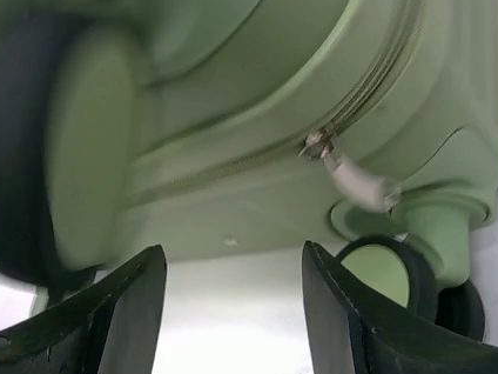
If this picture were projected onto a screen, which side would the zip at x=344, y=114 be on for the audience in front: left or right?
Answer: Right.
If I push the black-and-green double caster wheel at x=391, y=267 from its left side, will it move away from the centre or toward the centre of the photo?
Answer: Away from the centre.
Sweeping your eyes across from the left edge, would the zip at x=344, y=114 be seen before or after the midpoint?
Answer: After.
